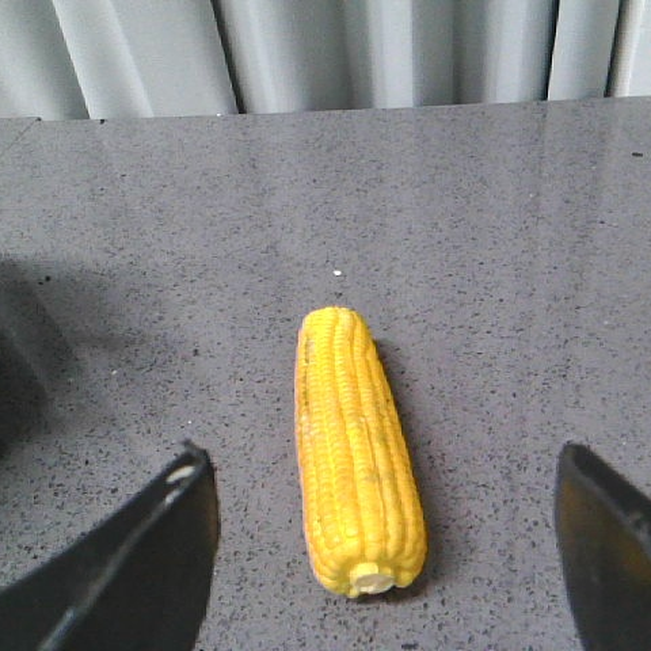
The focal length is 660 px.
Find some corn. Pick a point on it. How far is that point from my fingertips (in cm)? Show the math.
Where the fingertips would meet: pixel (388, 491), depth ≈ 11.7 cm
Corn: pixel (366, 536), depth ≈ 25.9 cm
Ahead = object depth - fingertip depth = 25.9 - 11.7 = 14.2 cm
Right of the fingertips ≈ -0.8 cm
Down from the fingertips ≈ 5.6 cm
Distance = √(ahead² + right² + down²) = √(14.2² + (-0.8)² + 5.6²) = 15.3 cm
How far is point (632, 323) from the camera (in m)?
0.40
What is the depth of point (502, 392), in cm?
36.7
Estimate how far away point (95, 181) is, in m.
0.57
